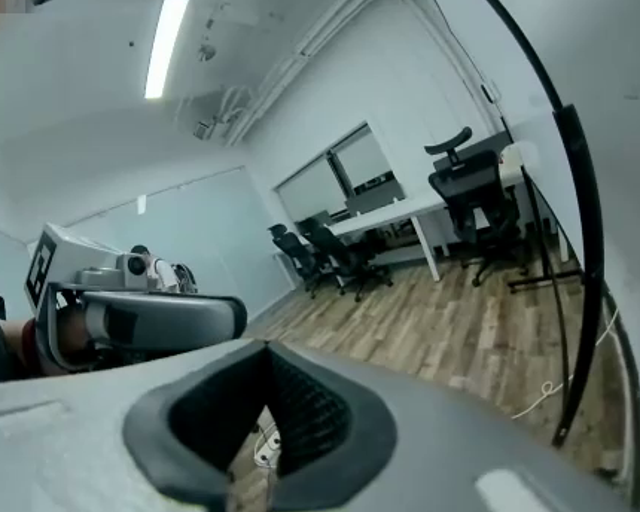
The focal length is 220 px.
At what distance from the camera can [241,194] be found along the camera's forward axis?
11.746ft

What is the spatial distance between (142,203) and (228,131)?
193.3 cm

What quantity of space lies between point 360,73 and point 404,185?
136.9 cm

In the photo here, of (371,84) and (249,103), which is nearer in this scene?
(371,84)

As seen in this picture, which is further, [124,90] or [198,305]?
[124,90]

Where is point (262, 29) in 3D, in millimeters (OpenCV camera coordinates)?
(-570, -2909, 1998)

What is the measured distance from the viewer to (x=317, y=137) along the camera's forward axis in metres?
2.90

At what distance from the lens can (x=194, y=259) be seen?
2.89 metres

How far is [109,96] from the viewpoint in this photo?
67.59 inches

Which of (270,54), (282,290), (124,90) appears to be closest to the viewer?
(124,90)

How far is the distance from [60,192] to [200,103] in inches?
104.70

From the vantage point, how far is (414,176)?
240.9 centimetres

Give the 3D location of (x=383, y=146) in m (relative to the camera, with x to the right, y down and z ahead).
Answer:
(0.772, -1.238, 2.453)

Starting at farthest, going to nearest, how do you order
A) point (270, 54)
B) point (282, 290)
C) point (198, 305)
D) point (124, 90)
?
1. point (282, 290)
2. point (270, 54)
3. point (124, 90)
4. point (198, 305)

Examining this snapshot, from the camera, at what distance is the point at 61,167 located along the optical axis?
165.4 cm

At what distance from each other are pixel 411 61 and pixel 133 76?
131.72 inches

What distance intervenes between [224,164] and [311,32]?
247.8cm

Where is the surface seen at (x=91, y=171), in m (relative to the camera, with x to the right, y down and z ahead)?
(-3.115, -1.136, 1.967)

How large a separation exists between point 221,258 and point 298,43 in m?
3.04

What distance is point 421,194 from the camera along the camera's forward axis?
233.6 cm

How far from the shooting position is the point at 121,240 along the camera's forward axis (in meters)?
2.23

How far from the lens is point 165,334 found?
10.5cm

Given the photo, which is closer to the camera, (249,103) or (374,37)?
(374,37)
